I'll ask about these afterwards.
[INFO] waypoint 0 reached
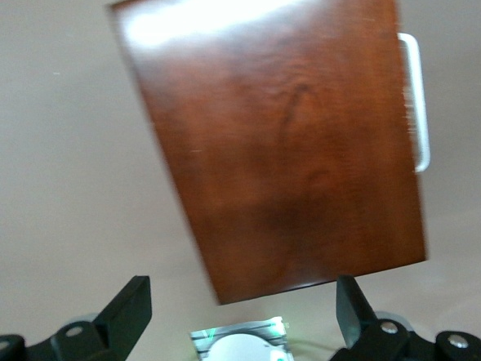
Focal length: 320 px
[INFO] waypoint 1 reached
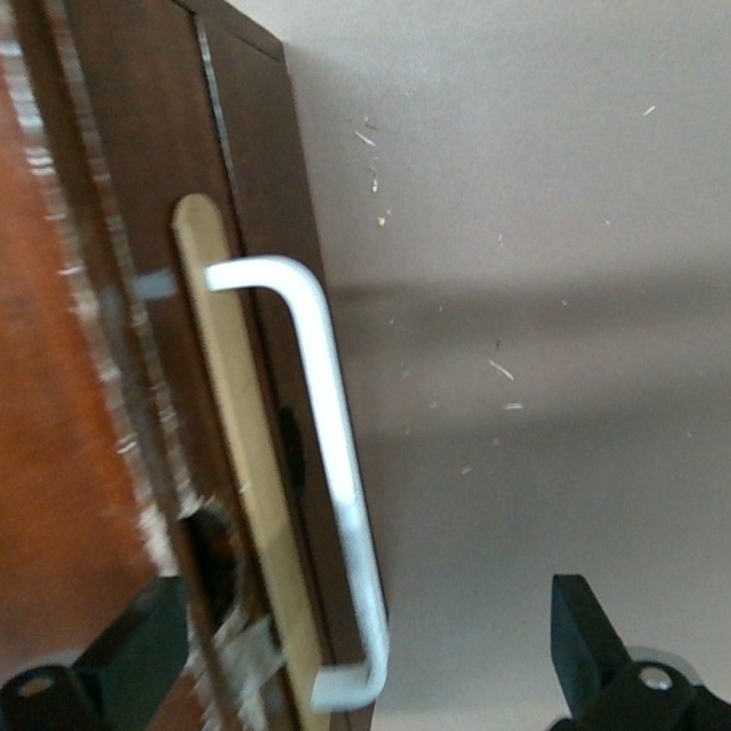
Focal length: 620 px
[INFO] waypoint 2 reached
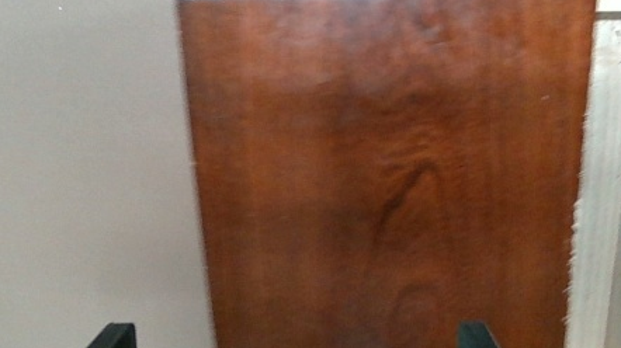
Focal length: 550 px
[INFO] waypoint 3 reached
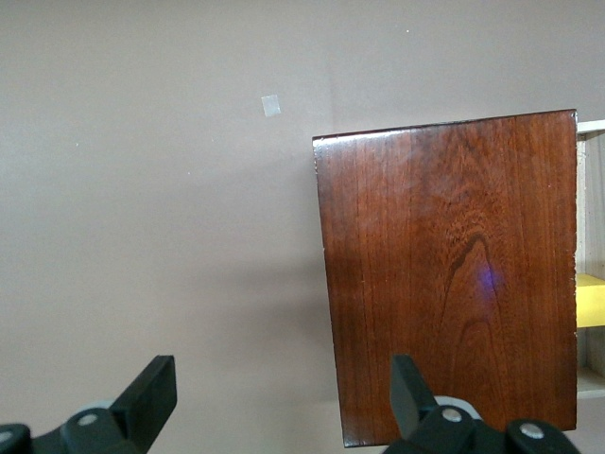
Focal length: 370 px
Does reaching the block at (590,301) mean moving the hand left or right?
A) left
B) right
B) right

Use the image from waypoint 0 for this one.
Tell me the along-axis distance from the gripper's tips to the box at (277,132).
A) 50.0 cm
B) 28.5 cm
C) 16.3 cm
C) 16.3 cm

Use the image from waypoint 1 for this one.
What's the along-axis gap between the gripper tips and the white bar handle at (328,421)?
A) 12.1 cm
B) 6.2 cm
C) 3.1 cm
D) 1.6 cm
C) 3.1 cm

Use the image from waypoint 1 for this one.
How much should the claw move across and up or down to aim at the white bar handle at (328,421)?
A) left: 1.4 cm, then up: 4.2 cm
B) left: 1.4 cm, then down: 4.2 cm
A) left: 1.4 cm, then up: 4.2 cm

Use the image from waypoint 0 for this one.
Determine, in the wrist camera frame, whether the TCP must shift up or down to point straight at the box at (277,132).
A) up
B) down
A) up

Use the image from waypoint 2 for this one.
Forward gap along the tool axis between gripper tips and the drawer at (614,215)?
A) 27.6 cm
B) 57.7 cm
A) 27.6 cm

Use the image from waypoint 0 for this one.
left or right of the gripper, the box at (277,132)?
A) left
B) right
B) right

